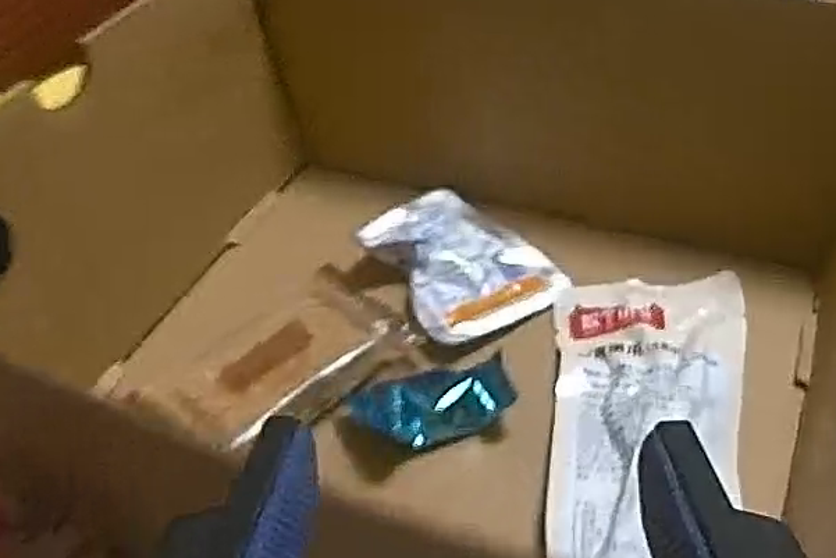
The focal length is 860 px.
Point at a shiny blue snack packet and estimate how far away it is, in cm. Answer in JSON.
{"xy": [424, 409], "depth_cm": 29.6}
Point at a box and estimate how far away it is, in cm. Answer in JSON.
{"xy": [655, 127], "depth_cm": 34.4}
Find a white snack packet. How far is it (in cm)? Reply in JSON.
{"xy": [470, 270], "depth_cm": 35.1}
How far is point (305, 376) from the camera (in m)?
0.308
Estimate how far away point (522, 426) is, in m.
0.301
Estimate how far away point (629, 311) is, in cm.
33.3
